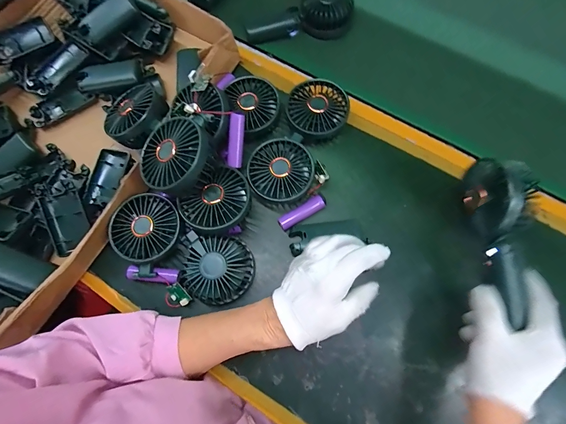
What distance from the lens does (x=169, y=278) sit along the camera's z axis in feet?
1.268

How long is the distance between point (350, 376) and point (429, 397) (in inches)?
3.78

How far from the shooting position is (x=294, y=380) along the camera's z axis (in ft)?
1.190

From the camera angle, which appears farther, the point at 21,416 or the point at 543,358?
the point at 543,358

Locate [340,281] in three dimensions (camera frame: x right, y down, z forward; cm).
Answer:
(5.6, 6.7, 29.1)

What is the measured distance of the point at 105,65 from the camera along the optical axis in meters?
0.452

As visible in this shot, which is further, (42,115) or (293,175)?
(42,115)

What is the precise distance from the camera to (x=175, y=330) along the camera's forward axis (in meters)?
0.337

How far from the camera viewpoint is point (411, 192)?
1.396 feet

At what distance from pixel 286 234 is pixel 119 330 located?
0.730 feet

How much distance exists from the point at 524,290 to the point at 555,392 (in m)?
0.180

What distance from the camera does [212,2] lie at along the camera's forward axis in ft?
1.734

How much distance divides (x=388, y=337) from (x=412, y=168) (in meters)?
0.232

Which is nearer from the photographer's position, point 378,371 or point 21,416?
point 21,416

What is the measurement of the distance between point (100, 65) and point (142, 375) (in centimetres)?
43.2

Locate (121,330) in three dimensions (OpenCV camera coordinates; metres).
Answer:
(-0.171, 0.125, 0.322)

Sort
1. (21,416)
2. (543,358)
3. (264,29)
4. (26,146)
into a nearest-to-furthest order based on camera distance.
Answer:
(21,416) < (543,358) < (26,146) < (264,29)

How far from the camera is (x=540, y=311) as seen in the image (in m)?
0.287

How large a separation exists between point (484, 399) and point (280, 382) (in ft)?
0.680

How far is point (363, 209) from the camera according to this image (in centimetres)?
42.1

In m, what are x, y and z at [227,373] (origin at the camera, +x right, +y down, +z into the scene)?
(-0.066, 0.194, 0.364)

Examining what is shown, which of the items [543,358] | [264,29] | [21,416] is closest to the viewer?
[21,416]

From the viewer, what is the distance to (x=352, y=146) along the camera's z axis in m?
0.446
